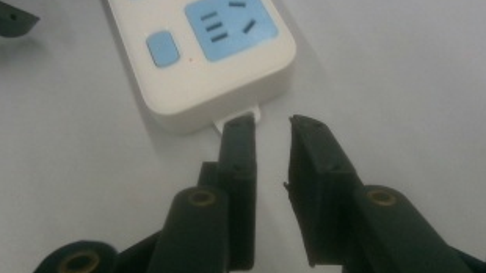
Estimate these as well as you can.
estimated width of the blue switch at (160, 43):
0.011 metres
